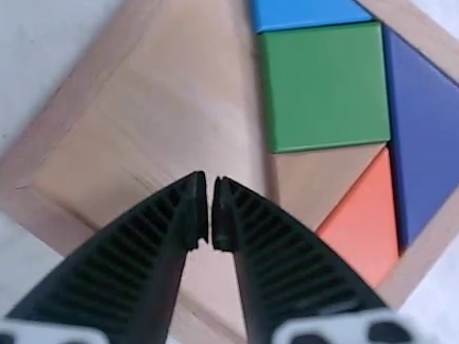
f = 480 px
hey, in this photo is the green square on the left or right side of the wooden tray near (158, 104)? Answer in JSON.
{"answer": "right"}
To bring the blue triangle near (444, 130) to the green square, should the robot move it toward the left or the right side of the image? Answer in JSON.
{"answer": "left"}
The orange triangle near (359, 228) stays put; if you carried the wooden tray near (158, 104) there, would you move it right or left across the image? Answer in JSON.
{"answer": "right"}
Check this for me: is the green square wider than 5 centimeters? Answer in JSON.
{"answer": false}
Assuming the green square stays put, should the orange triangle near (359, 228) be carried down or up in the picture to reach it? Answer in JSON.
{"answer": "up"}
In screen terms, is the wooden tray near (158, 104) up or down from the orange triangle near (359, 228)? Answer in JSON.
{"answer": "up"}
To get to the green square, does the blue triangle near (444, 130) need to travel up or down in the frame? Answer in JSON.
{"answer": "up"}
